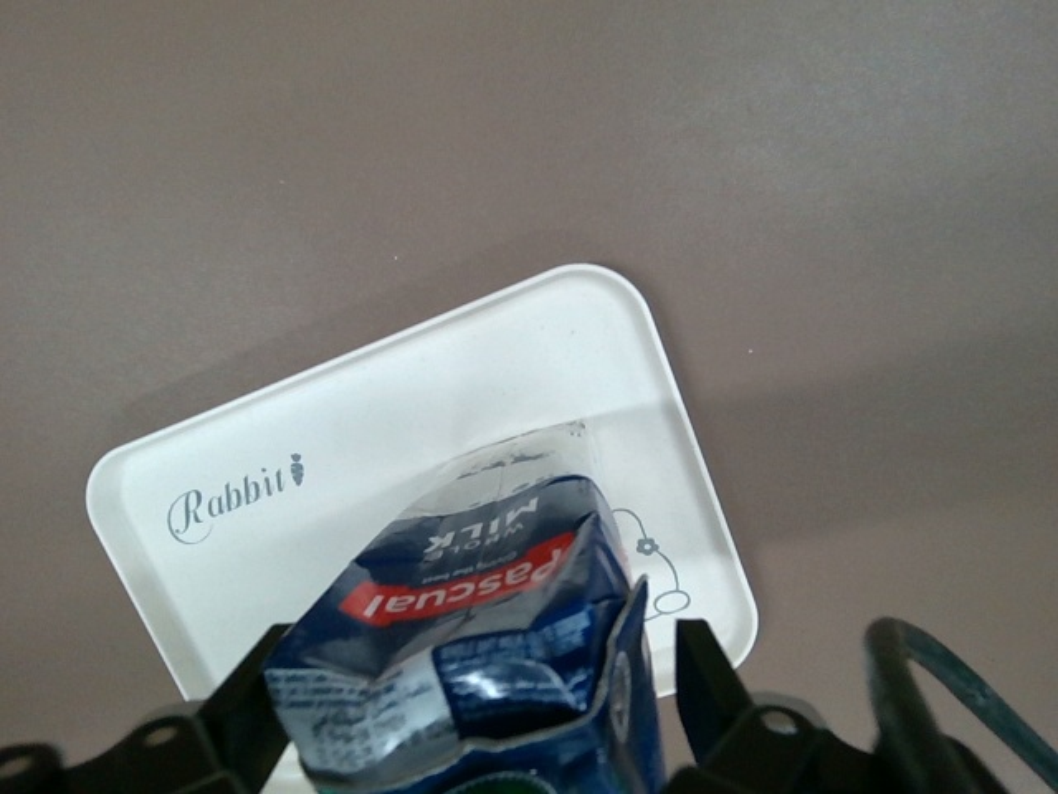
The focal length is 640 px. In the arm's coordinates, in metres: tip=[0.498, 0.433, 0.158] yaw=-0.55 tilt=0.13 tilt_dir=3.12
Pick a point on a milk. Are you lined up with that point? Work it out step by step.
Milk: at (465, 614)
Going straight down, the gripper lands at: (490, 632)
Gap right in the picture ≈ 0.001 m
Gap up in the picture ≈ 0.025 m
Picture right, in the arm's axes = (cos(yaw), sin(yaw)) = (cos(-0.55), sin(-0.55)) = (0.853, -0.523)
Picture up, in the arm's axes = (-sin(yaw), cos(yaw)) = (0.523, 0.853)
Move = gap right × picture right + gap up × picture up = 0.001 × (0.853, -0.523) + 0.025 × (0.523, 0.853) = (0.014, 0.021) m
Goal = tip + move = (0.498, 0.433) + (0.014, 0.021) = (0.512, 0.454) m
Distance to move = √(0.014² + 0.021²) = 0.025 m
Lined up (within 0.02 m)? 0.025 ≥ 0.02, so no
